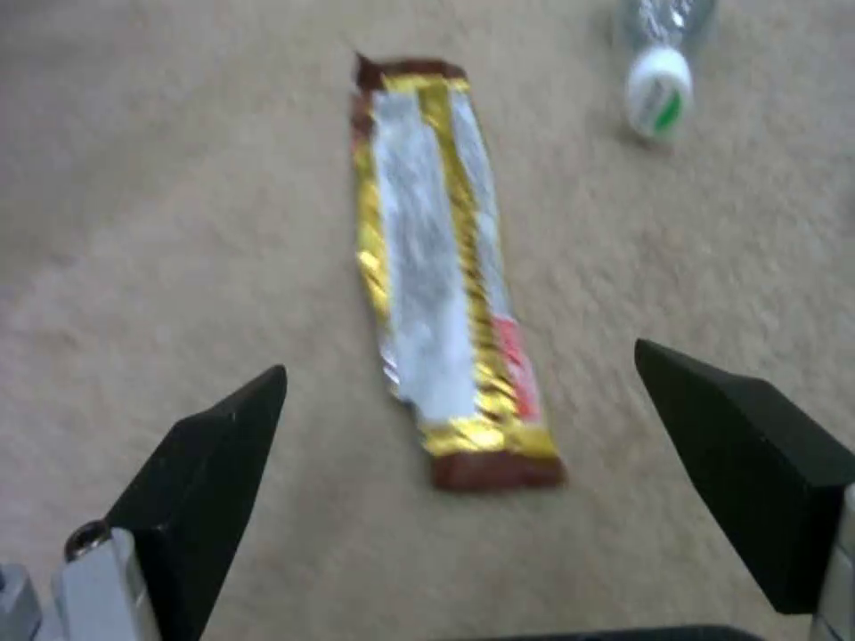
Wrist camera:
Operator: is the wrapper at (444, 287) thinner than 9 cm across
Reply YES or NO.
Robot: YES
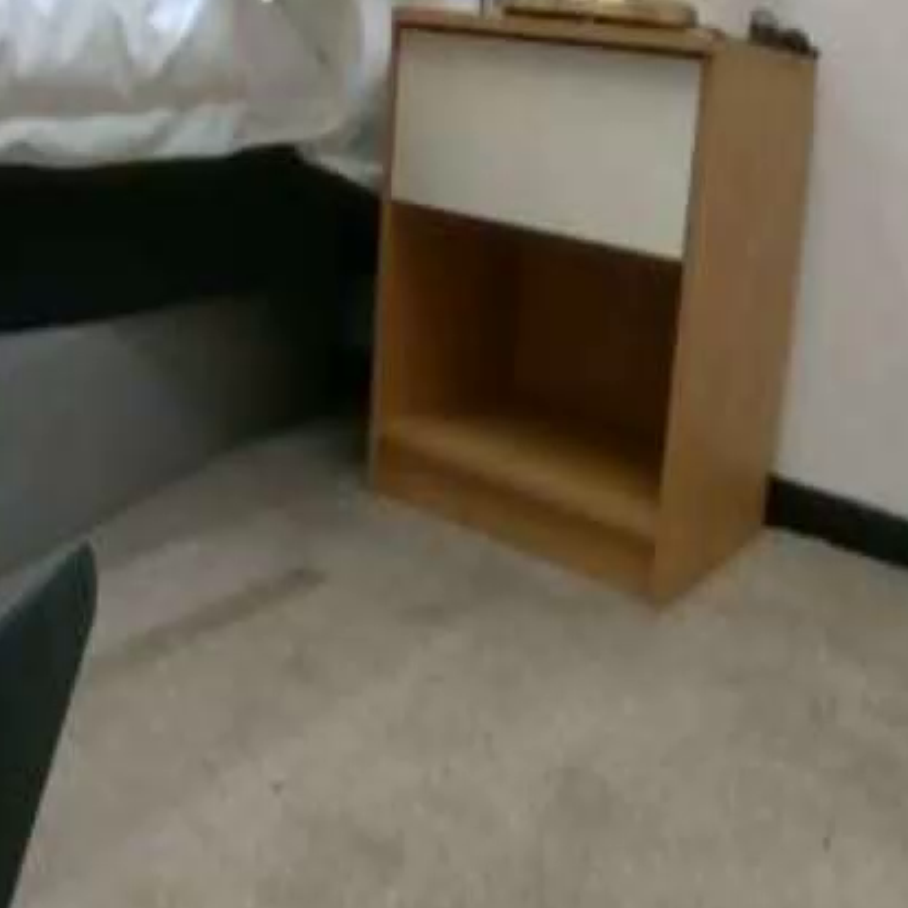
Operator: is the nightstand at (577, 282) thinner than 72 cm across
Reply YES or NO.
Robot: YES
